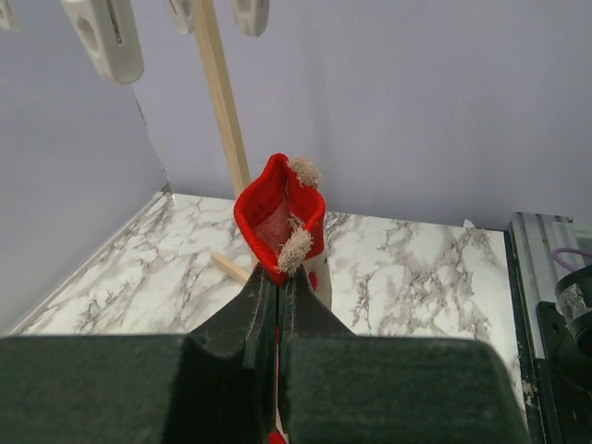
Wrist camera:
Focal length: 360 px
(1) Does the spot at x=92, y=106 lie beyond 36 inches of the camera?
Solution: no
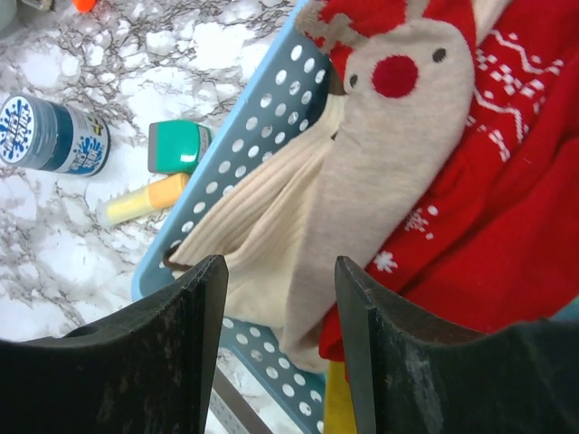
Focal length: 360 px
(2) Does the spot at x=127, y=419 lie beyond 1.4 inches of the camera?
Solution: yes
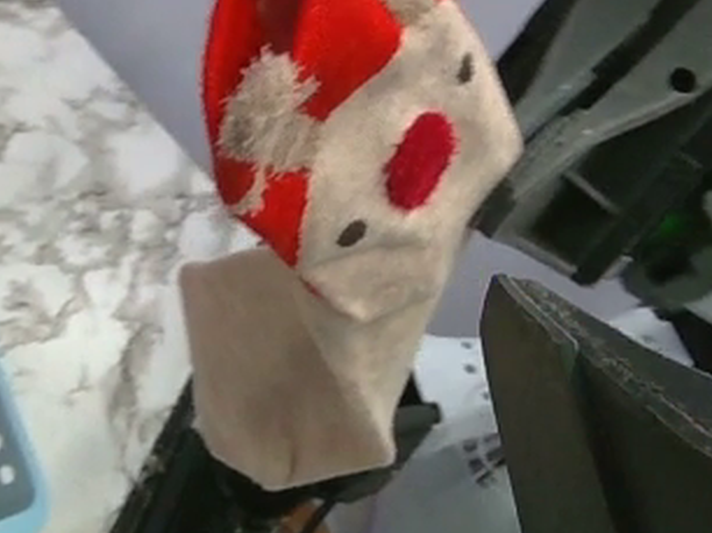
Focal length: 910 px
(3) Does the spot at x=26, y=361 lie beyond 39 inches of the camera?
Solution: no
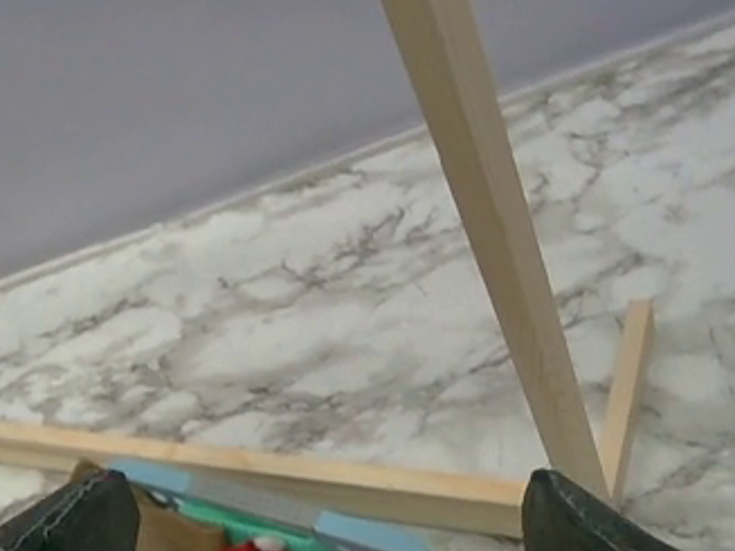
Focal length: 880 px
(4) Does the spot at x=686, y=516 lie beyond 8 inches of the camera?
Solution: yes
